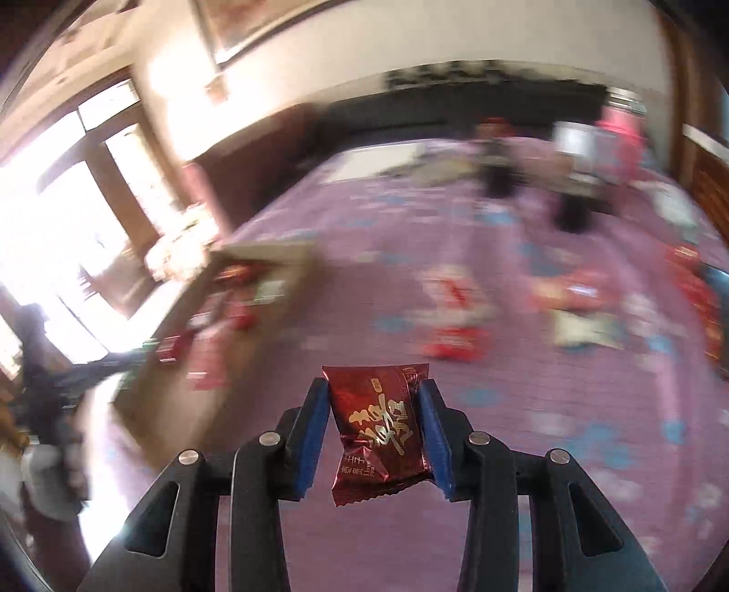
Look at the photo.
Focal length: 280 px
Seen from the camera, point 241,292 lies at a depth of 13.9 inches.
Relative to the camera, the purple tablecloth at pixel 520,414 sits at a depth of 6.7 inches.
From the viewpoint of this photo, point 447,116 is 43.8 inches away.
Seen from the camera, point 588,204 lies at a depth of 9.3 inches.
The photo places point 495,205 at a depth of 13.4 inches.
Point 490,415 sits 7.0 inches from the camera.
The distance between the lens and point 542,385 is 7.0 inches.
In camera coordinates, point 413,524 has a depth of 5.6 inches.
